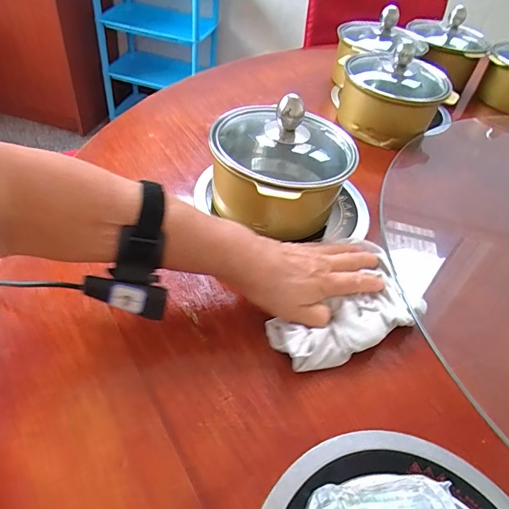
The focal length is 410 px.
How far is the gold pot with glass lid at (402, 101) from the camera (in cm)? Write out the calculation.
Edge pixels: (339, 95), (450, 94)
Actual span ≈ 18.1 cm
Span in pixels = √((450 - 339)² + (95 - 94)²) = 111 px
Distance = focal length × actual span / span in pixels = 410 × 18.1 / 111 = 66.9 cm
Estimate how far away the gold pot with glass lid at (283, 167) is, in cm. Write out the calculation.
Edge pixels: (212, 163), (359, 163)
Actual span ≈ 17.1 cm
Span in pixels = 359 - 212 = 147 px
Distance = focal length × actual span / span in pixels = 410 × 17.1 / 147 = 47.7 cm
